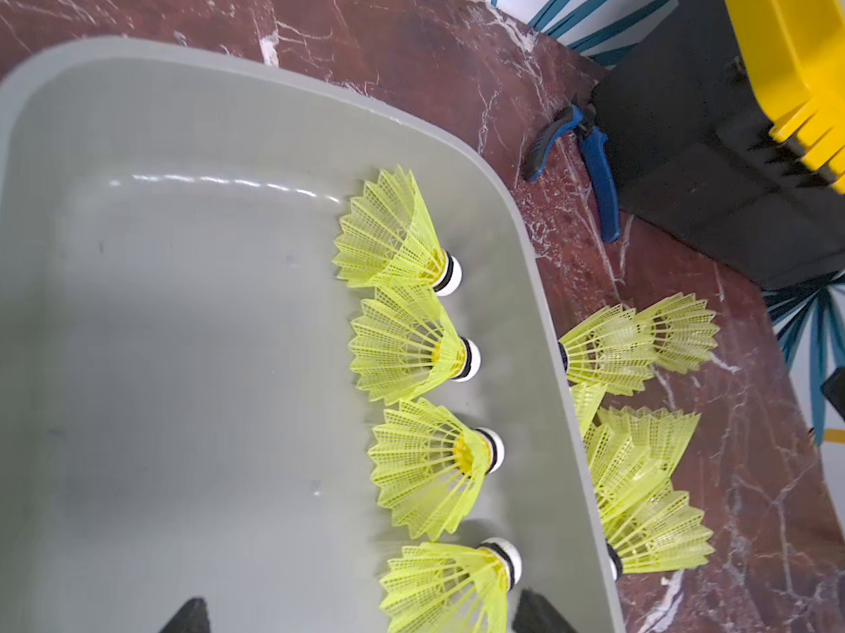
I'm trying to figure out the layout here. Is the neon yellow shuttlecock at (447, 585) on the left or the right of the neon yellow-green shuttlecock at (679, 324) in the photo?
left
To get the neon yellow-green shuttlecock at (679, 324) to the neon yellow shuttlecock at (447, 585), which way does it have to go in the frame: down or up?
down
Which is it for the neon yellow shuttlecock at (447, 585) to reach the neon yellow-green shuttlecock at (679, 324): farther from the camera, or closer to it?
farther
